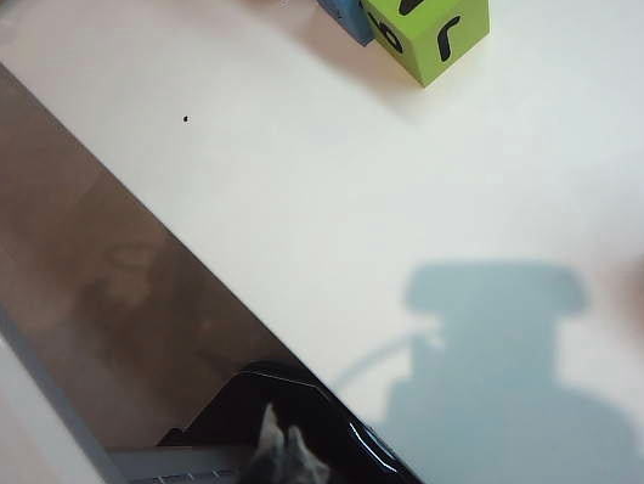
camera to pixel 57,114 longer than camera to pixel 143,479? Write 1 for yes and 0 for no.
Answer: 0
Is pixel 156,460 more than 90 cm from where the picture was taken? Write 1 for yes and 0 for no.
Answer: 0
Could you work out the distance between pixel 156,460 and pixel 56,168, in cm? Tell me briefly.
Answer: Close to 99.0 cm.
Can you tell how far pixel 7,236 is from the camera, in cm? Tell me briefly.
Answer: It's about 139.2 cm away.
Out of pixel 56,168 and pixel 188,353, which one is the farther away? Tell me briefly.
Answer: Looks like pixel 56,168.
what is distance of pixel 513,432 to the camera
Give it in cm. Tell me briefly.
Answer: 27.3 cm, roughly.
